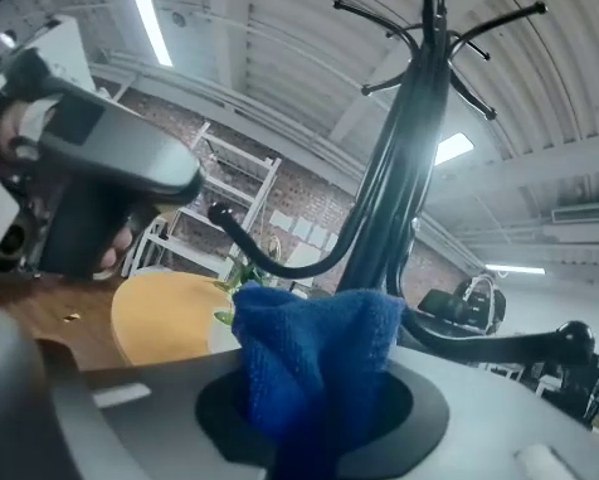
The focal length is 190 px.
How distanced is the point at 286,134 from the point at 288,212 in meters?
1.154

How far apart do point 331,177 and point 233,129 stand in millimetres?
1687

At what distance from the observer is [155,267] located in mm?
2283

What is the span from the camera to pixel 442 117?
14.5cm

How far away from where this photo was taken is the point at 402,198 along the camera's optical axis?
0.461ft

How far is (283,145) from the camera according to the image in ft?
9.096

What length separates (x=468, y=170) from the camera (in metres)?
1.848

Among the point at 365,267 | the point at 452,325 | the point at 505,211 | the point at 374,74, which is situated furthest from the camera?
the point at 505,211

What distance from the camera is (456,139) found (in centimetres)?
109.4

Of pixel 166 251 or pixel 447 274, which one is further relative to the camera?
pixel 447 274

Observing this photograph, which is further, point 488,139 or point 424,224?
point 424,224

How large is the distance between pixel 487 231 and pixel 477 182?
4.747 feet

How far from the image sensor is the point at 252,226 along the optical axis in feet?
8.907

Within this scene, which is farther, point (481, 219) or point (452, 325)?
point (481, 219)

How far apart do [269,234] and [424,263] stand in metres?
3.116

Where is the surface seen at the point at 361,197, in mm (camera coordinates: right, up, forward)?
(53, 38, 157)

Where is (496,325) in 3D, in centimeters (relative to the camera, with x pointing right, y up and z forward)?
(173.8, -78.4, 107.3)

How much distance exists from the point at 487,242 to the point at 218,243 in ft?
15.055

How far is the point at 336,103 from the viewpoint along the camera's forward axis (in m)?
2.092

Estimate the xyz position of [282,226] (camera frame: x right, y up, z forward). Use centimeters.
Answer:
(-25.0, 20.3, 279.5)

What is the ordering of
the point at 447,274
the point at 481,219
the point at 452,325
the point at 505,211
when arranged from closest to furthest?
1. the point at 452,325
2. the point at 505,211
3. the point at 481,219
4. the point at 447,274

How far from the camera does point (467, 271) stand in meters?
3.662

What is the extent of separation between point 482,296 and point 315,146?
2.732 m
